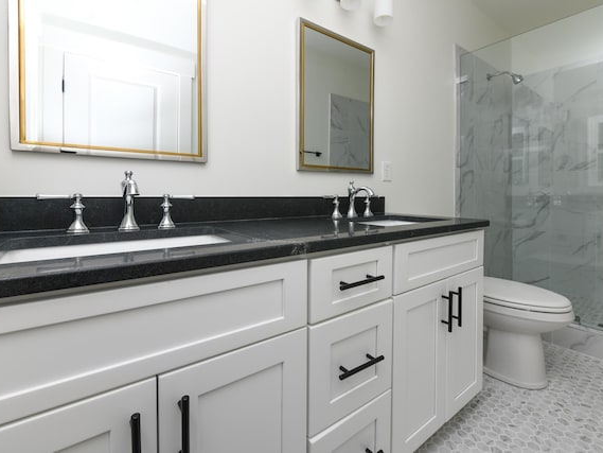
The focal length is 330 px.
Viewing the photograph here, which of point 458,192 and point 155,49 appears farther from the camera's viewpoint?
point 458,192

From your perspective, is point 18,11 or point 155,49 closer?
point 18,11

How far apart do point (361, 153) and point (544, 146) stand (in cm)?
144

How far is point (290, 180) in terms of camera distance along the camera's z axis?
4.61 feet

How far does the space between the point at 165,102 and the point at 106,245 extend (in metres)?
0.50

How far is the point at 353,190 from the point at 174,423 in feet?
3.83

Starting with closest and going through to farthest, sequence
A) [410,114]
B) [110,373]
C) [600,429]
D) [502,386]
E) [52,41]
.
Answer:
[110,373]
[52,41]
[600,429]
[502,386]
[410,114]

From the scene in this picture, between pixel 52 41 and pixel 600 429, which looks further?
pixel 600 429

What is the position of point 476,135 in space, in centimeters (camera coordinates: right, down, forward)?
(123, -64, 229)

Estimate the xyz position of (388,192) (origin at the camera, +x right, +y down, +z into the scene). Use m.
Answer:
(0.49, -0.19, 1.83)

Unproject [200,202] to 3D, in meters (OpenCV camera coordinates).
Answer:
(-0.35, -0.08, 1.15)

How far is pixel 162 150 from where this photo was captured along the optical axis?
3.55ft

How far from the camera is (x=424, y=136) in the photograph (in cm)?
204

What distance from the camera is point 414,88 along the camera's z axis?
1956mm

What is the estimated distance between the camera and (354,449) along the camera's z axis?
92 centimetres

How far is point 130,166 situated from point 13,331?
0.68 m

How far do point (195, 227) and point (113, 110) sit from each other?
42 centimetres

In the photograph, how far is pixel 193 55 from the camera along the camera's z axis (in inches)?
44.0

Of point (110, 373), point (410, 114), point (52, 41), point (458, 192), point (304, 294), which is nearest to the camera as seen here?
point (110, 373)

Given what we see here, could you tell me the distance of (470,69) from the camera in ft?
7.42

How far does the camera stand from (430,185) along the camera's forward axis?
2094mm

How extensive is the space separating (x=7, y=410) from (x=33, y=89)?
0.80 meters

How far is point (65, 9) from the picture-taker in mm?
918
